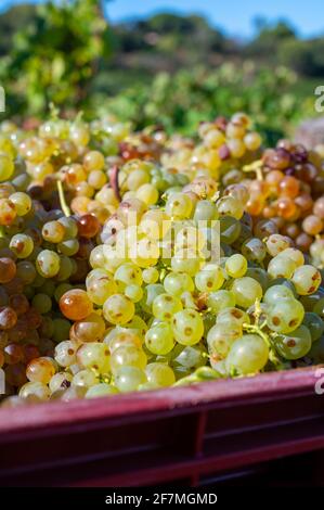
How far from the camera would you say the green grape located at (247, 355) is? 13.5 inches
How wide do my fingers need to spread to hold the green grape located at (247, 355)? 0.7 inches
